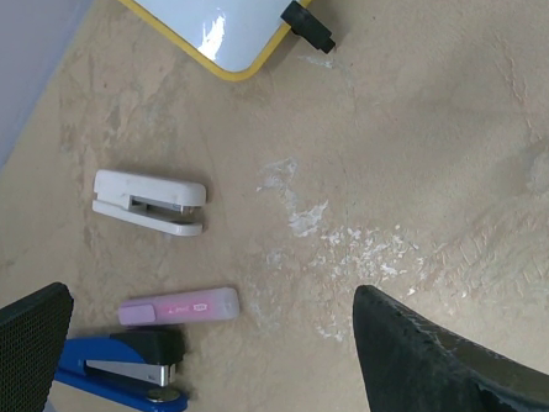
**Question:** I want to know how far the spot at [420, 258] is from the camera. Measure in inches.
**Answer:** ~11.9 inches

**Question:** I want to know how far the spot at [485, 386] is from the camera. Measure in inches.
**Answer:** ~3.0 inches

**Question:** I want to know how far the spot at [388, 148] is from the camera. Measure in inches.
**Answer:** ~12.1 inches

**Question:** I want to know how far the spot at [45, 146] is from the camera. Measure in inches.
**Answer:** ~18.2 inches

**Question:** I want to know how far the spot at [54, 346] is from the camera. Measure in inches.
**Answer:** ~5.0 inches

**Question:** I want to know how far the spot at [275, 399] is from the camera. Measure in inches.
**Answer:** ~13.9 inches

